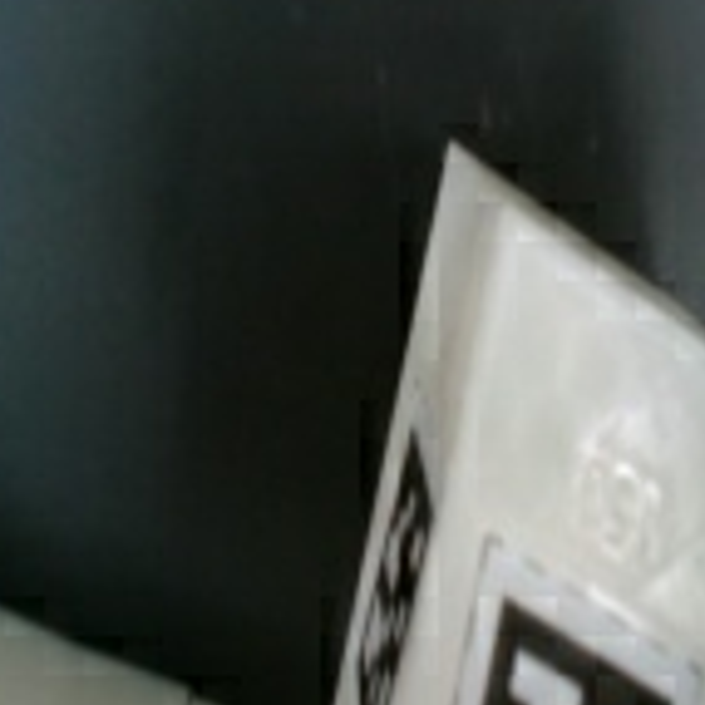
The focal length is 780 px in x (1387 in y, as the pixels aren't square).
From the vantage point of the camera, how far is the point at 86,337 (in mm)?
116

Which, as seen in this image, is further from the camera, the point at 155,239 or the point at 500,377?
the point at 155,239

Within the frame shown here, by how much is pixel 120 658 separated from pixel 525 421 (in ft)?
0.253

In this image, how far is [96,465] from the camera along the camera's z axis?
0.395ft

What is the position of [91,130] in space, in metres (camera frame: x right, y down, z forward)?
(-0.036, -0.017, 0.110)

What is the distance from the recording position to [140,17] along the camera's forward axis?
4.23 inches

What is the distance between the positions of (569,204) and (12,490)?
86mm

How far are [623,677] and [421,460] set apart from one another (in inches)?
1.00

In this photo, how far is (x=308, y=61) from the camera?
4.26 inches

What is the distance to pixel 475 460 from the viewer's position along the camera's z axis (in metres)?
0.077

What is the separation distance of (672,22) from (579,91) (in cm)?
1.4

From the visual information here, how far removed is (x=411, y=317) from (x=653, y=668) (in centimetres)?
4.8

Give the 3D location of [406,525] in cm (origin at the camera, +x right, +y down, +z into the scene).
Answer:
(0.6, 1.1, 9.0)

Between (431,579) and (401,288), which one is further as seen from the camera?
(401,288)

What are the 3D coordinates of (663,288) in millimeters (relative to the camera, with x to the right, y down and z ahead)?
(47, -5, 114)

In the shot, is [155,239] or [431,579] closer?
[431,579]

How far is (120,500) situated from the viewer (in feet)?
0.398

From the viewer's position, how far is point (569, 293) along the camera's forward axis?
77 millimetres

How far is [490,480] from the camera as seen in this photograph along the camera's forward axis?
77 mm

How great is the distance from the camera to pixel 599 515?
7.7 cm

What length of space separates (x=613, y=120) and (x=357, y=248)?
38 mm
